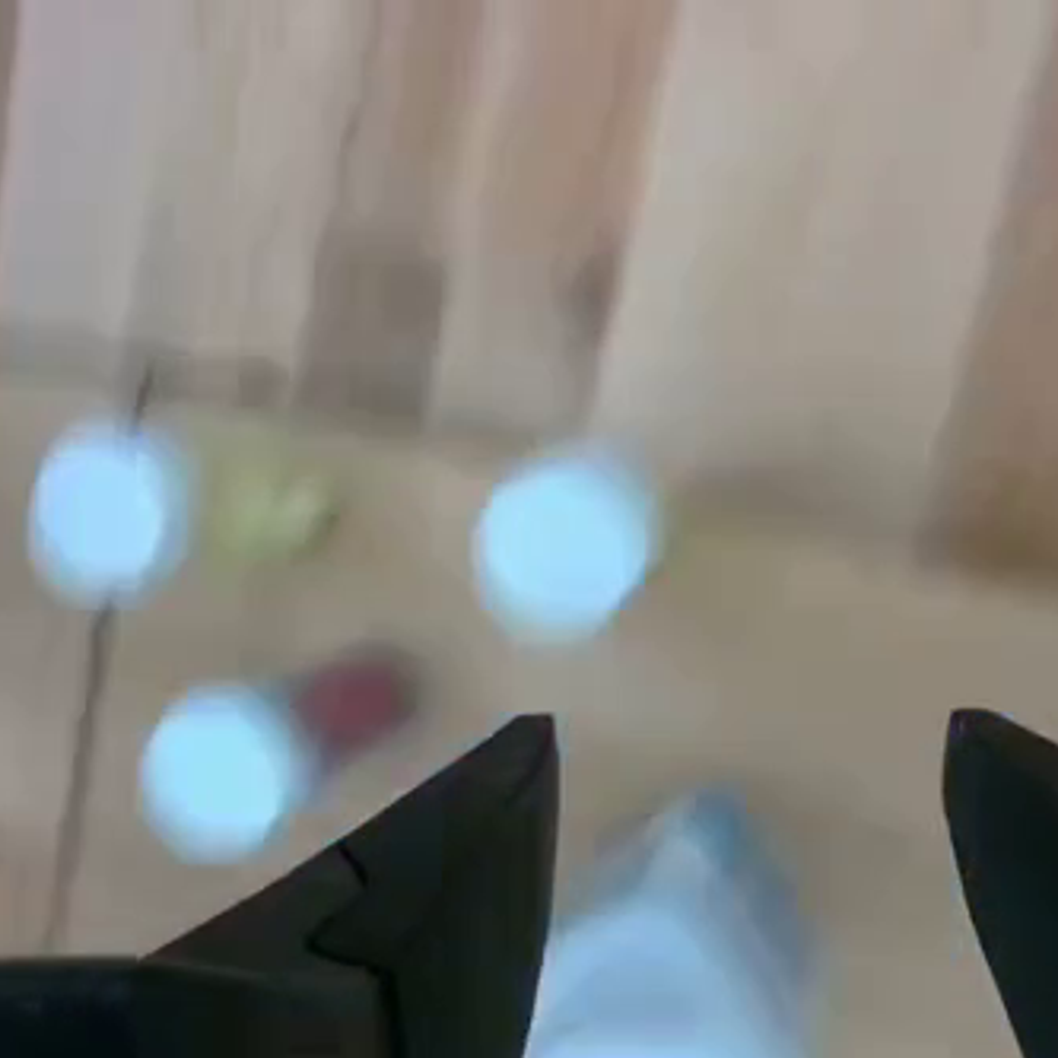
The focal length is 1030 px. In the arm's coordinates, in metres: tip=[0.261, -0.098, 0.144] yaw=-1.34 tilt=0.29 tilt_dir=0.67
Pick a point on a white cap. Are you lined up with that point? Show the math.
White cap: at (112, 497)
Going straight down, the gripper lands at: (771, 627)
Gap right in the picture ≈ -0.106 m
Gap up in the picture ≈ 0.028 m
Picture right, in the arm's axes = (cos(yaw), sin(yaw)) = (cos(-1.34), sin(-1.34)) = (0.229, -0.973)
Picture up, in the arm's axes = (-sin(yaw), cos(yaw)) = (0.973, 0.229)
Move = gap right × picture right + gap up × picture up = -0.106 × (0.229, -0.973) + 0.028 × (0.973, 0.229) = (0.003, 0.110) m
Goal = tip + move = (0.261, -0.098) + (0.003, 0.110) = (0.264, 0.012) m
Length of the move = √(0.003² + 0.110²) = 0.110 m
Lined up (within 0.02 m)? 0.110 ≥ 0.02, so no
